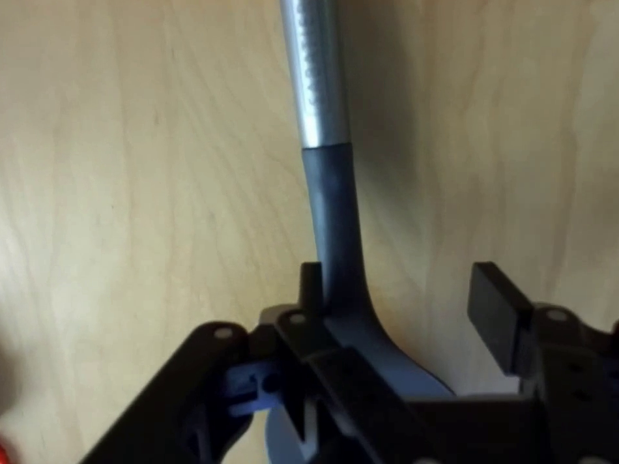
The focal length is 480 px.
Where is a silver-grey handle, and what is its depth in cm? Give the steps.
Pixel: (316, 73)
Edge pixels: (290, 72), (341, 65)
Apparent size = sqrt((341 - 290)**2 + (72 - 65)**2) = 51 px
Physical size ~ 1.7 cm
Depth = focal length * physical size / apparent size = 480 * 1.7 / 51 = 16.0 cm
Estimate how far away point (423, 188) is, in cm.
18.5
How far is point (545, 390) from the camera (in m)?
0.090
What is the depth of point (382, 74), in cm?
17.6
